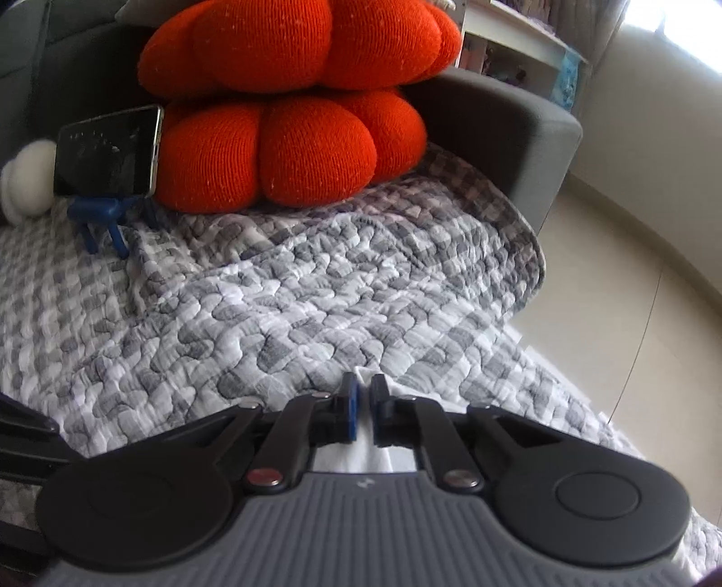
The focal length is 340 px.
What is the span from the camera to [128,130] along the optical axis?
0.20 m

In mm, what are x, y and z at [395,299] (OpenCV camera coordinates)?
(24, -1, 243)

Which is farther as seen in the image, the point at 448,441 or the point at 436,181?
the point at 436,181

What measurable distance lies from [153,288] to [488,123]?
0.38 meters

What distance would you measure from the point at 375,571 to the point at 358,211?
29.8cm

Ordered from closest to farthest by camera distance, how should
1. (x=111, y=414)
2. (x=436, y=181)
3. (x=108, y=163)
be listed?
(x=111, y=414)
(x=108, y=163)
(x=436, y=181)

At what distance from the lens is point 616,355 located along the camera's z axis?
0.77 metres

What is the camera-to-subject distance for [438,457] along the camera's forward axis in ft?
0.21

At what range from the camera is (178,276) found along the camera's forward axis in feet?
0.72

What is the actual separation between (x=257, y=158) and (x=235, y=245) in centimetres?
8.2

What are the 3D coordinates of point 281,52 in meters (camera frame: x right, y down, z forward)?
(-0.063, -0.194, 0.205)

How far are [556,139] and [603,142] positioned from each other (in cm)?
150.3

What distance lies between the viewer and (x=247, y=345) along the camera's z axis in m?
0.18

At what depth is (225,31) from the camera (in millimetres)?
182

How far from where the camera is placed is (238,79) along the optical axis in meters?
0.23

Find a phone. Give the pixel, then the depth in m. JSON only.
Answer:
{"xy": [108, 156], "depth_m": 0.212}

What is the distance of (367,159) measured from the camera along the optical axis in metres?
0.29

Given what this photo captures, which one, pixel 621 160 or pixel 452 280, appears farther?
pixel 621 160

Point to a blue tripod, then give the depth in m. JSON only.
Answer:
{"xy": [102, 217], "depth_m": 0.219}

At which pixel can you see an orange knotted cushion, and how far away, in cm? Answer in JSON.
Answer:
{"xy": [289, 109], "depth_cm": 27.5}
